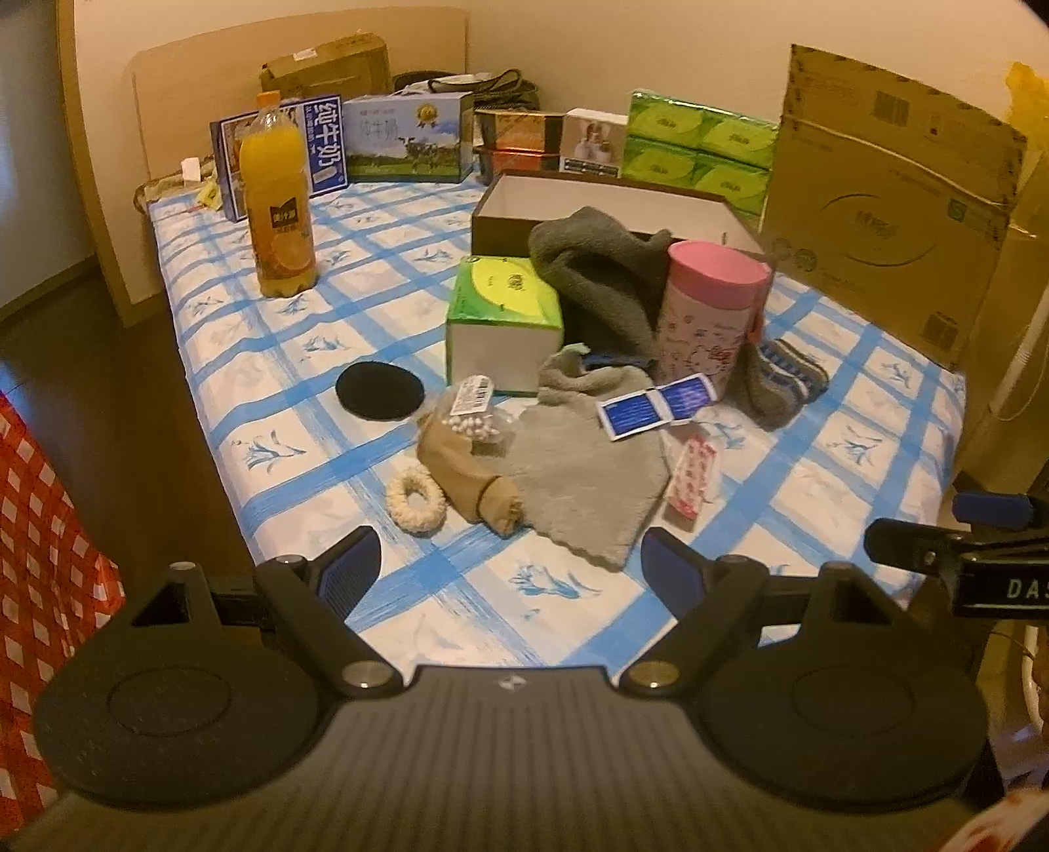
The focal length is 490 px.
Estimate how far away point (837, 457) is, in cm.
40.0
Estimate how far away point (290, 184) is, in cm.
51.5
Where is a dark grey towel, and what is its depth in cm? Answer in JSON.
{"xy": [606, 273], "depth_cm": 44.2}
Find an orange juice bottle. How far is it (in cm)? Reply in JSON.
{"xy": [275, 146], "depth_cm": 47.9}
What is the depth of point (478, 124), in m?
0.922
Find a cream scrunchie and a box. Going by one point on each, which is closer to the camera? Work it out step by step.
Cream scrunchie: pixel (417, 480), depth ≈ 35.1 cm
Box: pixel (504, 326), depth ≈ 40.2 cm
Compare the depths: 35.1 < 40.2
Closer: cream scrunchie
